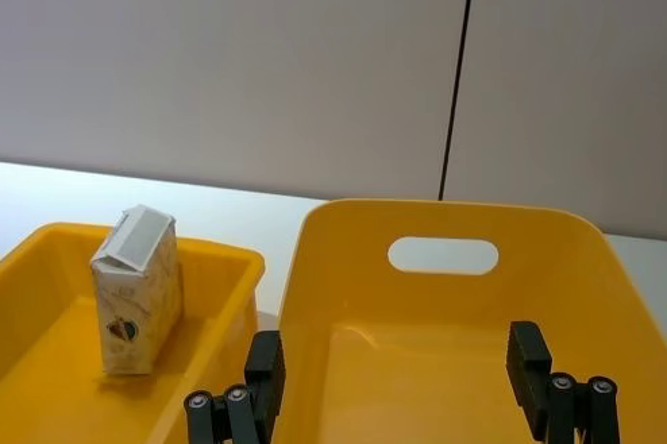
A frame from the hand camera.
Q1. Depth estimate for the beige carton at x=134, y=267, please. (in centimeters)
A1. 30.5

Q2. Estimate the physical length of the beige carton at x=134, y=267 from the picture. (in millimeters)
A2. 110

